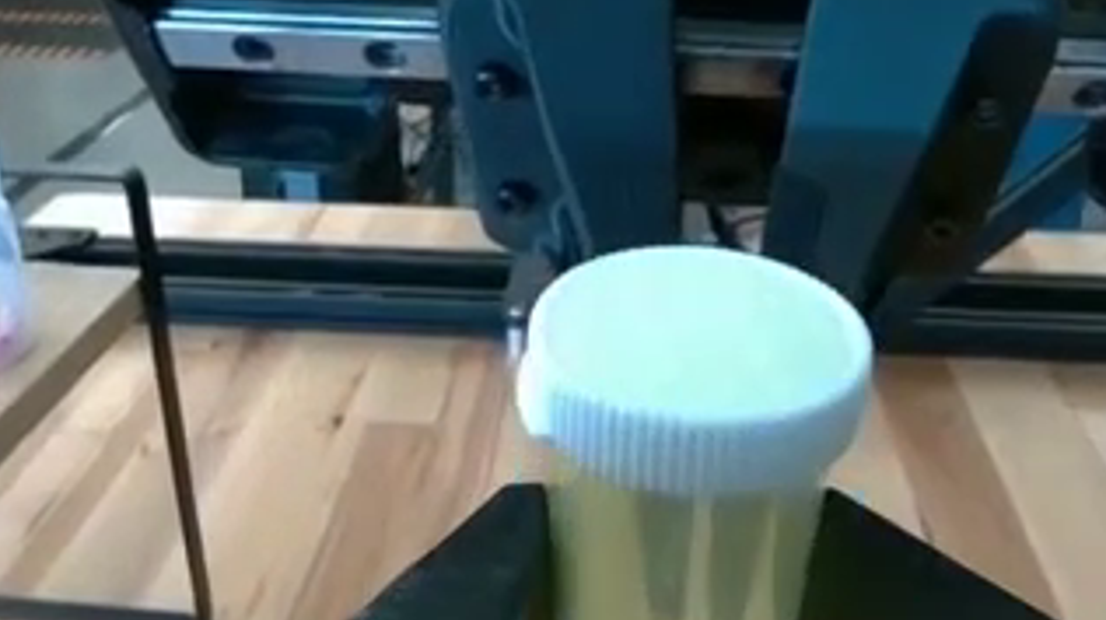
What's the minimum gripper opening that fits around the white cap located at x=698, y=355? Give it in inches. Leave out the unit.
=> 1.0
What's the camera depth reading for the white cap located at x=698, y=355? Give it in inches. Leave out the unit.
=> 3.5
